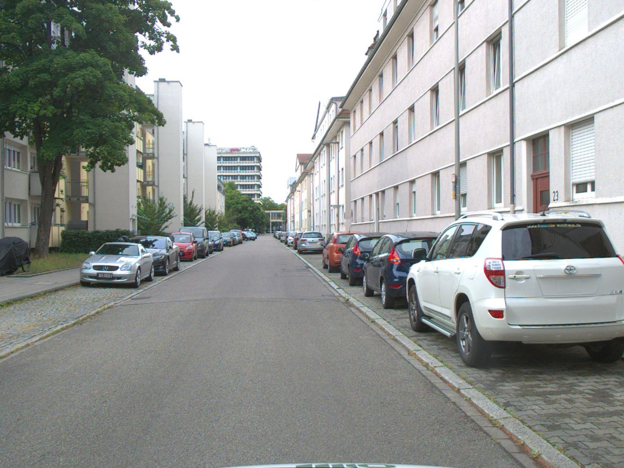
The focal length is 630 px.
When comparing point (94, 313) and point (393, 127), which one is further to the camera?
point (393, 127)

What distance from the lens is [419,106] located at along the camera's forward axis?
25.3 m

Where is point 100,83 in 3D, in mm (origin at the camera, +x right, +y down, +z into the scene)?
(-8500, -5766, 25281)

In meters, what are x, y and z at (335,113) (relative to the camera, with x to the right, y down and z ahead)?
(2.22, -10.91, 59.88)

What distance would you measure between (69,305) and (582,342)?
11.2 m

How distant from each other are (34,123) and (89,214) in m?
17.0

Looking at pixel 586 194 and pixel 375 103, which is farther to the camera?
pixel 375 103

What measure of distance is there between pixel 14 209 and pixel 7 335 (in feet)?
84.3

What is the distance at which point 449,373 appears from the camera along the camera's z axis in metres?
6.84

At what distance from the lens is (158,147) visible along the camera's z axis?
64.7 metres

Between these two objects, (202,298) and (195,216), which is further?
(195,216)

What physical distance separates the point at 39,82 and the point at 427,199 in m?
16.0

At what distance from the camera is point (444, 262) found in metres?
8.33

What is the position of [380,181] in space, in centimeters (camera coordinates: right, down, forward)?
(374, -277, 3456)

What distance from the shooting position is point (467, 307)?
23.7 ft

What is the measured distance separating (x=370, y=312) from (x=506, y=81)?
7.77 m

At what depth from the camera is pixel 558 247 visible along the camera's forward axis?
7.12 metres

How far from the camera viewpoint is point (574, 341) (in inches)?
275

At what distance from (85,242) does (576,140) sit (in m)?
29.3

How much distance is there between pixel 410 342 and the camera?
343 inches

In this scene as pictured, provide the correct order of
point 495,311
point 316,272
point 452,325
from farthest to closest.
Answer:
point 316,272
point 452,325
point 495,311

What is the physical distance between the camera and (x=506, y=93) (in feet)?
53.3

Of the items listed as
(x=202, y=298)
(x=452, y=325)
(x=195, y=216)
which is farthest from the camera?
(x=195, y=216)
